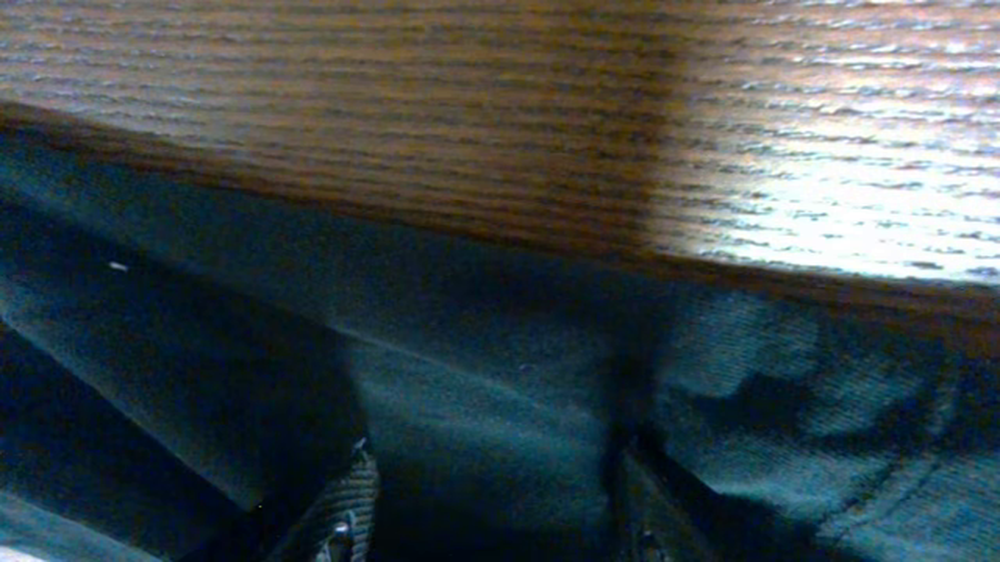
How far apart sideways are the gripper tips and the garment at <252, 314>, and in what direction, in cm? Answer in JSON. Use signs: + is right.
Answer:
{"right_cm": -4.6}
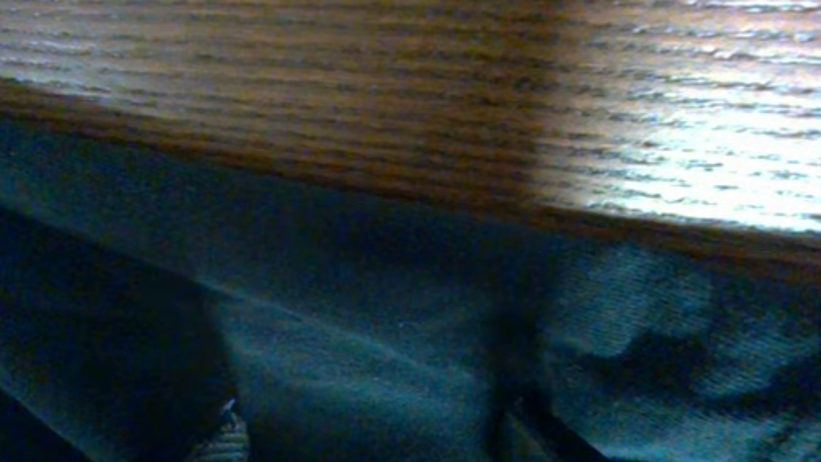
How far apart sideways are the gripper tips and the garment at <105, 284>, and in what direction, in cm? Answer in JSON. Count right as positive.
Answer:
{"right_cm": -4.9}
